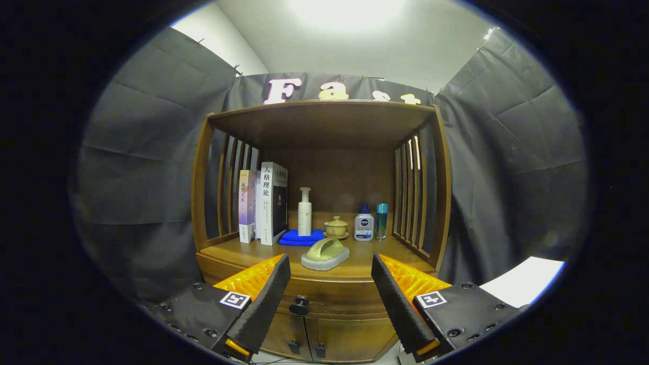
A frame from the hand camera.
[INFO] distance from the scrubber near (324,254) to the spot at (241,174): 33.6 cm
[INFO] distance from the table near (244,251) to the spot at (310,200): 32.8 cm
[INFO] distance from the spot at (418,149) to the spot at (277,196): 43.2 cm
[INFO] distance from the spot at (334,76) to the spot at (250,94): 85.4 cm
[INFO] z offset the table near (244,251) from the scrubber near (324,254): 5.2 cm
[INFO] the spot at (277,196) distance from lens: 50.9 cm
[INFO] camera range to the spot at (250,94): 114.2 cm
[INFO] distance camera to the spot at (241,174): 46.4 cm
